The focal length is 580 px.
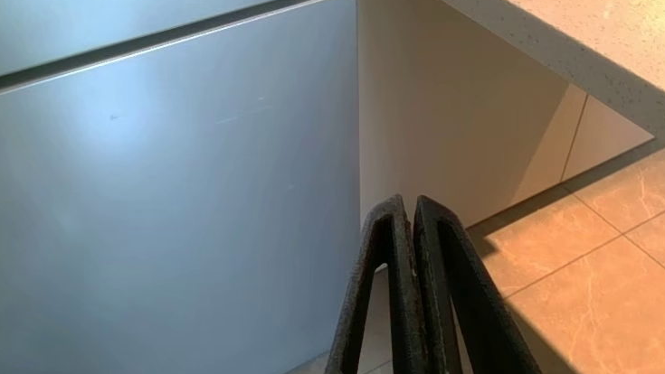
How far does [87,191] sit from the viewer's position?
72.9 cm

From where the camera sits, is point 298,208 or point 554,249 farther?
point 554,249

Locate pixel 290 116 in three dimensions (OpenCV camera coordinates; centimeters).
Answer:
(-5.7, -9.5, 81.9)

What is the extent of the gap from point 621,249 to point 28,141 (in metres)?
1.313

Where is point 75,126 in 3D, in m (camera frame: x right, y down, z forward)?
(-0.286, -0.066, 0.674)

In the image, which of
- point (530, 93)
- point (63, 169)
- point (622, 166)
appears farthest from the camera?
point (622, 166)

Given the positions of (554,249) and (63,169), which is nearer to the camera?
(63,169)

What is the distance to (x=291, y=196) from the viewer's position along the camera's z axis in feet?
2.973

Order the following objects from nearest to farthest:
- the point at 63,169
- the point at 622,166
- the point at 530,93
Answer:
1. the point at 63,169
2. the point at 530,93
3. the point at 622,166

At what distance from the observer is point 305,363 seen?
1228 millimetres

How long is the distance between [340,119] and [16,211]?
0.434 metres

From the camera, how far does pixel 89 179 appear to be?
2.358ft

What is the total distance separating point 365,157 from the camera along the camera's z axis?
102.3 centimetres

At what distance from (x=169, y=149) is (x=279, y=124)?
0.150 meters

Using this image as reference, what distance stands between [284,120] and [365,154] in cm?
24.1

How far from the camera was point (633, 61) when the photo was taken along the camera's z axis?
19.33 inches

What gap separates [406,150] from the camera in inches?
42.57

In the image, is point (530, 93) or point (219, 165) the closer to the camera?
point (219, 165)

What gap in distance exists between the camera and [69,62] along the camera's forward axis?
25.16 inches

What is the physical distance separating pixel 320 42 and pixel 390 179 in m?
0.393

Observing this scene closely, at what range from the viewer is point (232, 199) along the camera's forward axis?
0.853 metres

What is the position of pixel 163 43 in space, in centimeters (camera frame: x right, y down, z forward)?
(-18.7, -15.7, 67.2)

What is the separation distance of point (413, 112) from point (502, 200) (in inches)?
18.03
